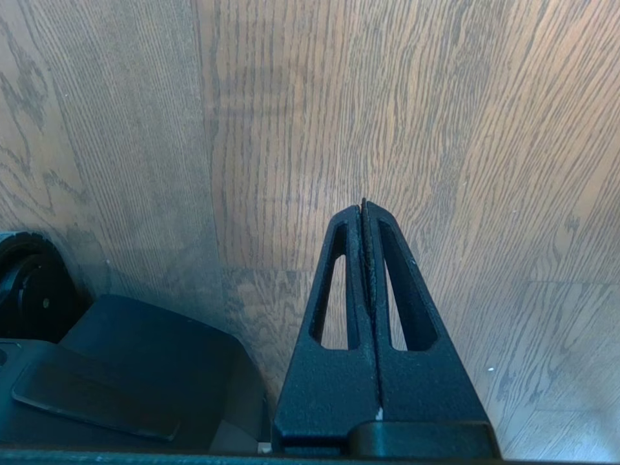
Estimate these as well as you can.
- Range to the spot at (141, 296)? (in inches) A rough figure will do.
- Its depth is about 21 in.
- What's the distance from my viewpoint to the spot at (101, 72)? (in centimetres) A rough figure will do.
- Approximately 37 cm.
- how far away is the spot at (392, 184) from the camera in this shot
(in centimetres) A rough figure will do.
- Around 43 cm.
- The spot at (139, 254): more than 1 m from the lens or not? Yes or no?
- No
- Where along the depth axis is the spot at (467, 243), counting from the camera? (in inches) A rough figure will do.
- Estimated at 19 in.
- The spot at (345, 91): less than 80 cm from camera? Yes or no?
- Yes
